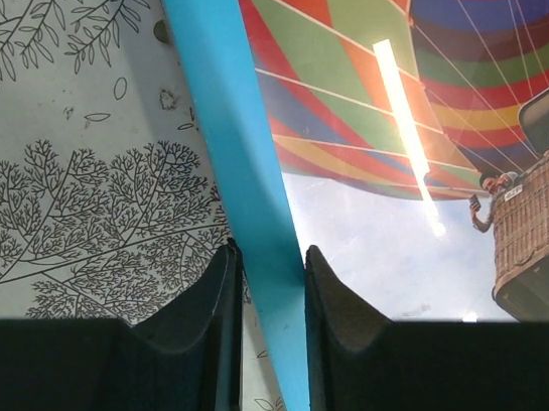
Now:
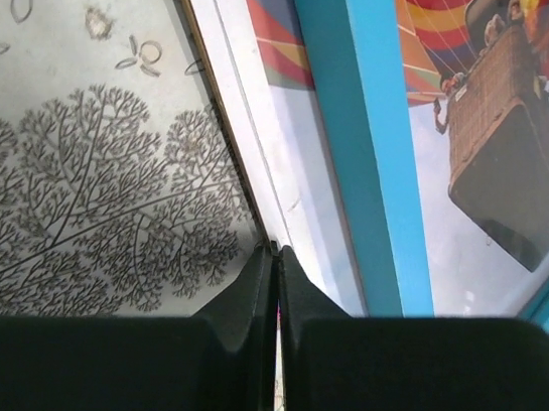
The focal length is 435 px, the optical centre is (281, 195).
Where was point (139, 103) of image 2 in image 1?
[193, 154]
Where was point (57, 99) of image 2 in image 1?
[136, 148]
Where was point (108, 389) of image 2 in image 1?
on the gripper
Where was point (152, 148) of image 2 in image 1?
[200, 188]
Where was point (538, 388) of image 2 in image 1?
on the gripper
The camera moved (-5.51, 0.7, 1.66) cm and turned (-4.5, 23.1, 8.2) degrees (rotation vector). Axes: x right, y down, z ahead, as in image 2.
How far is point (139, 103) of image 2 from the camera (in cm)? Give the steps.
In image 1: (193, 154)
Lens distortion: small
Corrected for the turn = (193, 154) rotated by (4.5, -23.1, -8.2) degrees = (-29, 138)
Disparity in x = -29 - 139 = -168 px
Pixels from centre = -29 - 281 = -310 px
Depth = (focal length × move right - pixels from centre × move ahead) / disparity = (435 × (-5.51) - (-310) × 1.66) / (-168) = (-2396.85 - (-514.6)) / (-168) = -1882.25 / (-168) = 11.2 cm
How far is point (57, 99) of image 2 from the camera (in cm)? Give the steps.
In image 1: (136, 148)
Lens distortion: small
Corrected for the turn = (136, 148) rotated by (4.5, -23.1, -8.2) degrees = (-118, 137)
Disparity in x = -118 - 57 = -175 px
Pixels from centre = -118 - 281 = -399 px
Depth = (focal length × move right - pixels from centre × move ahead) / disparity = (435 × (-5.51) - (-399) × 1.66) / (-175) = (-2396.85 - (-662.34)) / (-175) = -1734.51 / (-175) = 9.9 cm
